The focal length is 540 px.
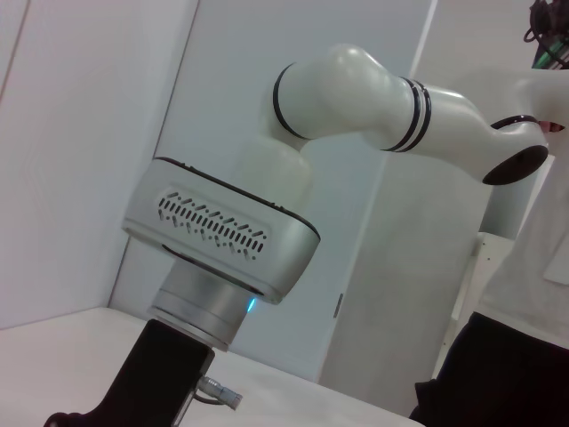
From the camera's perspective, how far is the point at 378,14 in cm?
92.3

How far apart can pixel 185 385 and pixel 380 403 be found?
5.855ft

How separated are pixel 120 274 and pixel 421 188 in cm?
128.8

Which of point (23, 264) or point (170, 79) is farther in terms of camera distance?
point (170, 79)

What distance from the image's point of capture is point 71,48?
69.7cm

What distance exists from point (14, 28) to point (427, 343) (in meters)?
1.75

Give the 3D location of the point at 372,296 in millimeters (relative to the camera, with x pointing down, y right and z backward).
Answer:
(296, 342, -1992)

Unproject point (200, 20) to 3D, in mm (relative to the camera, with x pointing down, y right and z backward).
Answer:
(-350, -140, -978)

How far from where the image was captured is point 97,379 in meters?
0.66

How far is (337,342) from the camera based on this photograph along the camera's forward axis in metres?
2.00

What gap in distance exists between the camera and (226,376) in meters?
0.81

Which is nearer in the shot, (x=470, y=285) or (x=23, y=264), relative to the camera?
(x=23, y=264)

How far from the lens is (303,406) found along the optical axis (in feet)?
2.57

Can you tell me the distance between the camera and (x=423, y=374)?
1.99 meters

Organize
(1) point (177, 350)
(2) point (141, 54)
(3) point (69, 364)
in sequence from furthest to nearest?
(2) point (141, 54), (3) point (69, 364), (1) point (177, 350)

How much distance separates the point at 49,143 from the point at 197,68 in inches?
13.96

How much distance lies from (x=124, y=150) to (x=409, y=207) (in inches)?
51.56

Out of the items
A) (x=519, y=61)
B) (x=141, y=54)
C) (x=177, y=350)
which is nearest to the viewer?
(x=177, y=350)

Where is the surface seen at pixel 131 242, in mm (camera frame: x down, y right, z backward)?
(48, -268, -986)

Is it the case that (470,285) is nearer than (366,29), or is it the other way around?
(366,29)

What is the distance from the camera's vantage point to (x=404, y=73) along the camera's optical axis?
0.92 meters

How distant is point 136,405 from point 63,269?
1.671 ft

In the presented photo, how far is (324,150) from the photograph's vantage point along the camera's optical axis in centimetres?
93.6
